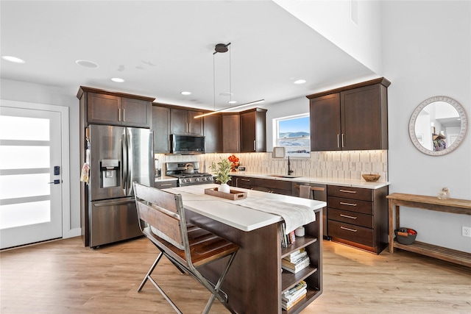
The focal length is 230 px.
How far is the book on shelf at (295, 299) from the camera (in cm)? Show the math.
Opposite edges: (282, 308), (306, 289)
Real size ≈ 23.9 cm
Size in the image = √((306 − 282)² + (308 − 289)²) = 31 px
Distance = focal length × real size ÷ size in the image = 230 × 23.9 ÷ 31 = 177.3 cm
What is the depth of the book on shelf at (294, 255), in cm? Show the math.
Opposite edges: (283, 260), (304, 248)
Real size ≈ 20.2 cm
Size in the image = √((304 − 283)² + (260 − 248)²) = 24 px
Distance = focal length × real size ÷ size in the image = 230 × 20.2 ÷ 24 = 193.6 cm
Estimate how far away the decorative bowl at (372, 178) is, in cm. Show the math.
Opposite edges: (362, 176), (380, 176)
Real size ≈ 27.0 cm
Size in the image = 380 − 362 = 18 px
Distance = focal length × real size ÷ size in the image = 230 × 27.0 ÷ 18 = 345.0 cm
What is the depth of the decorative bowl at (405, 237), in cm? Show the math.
Opposite edges: (394, 234), (417, 234)
Real size ≈ 29.2 cm
Size in the image = 417 − 394 = 23 px
Distance = focal length × real size ÷ size in the image = 230 × 29.2 ÷ 23 = 292.0 cm
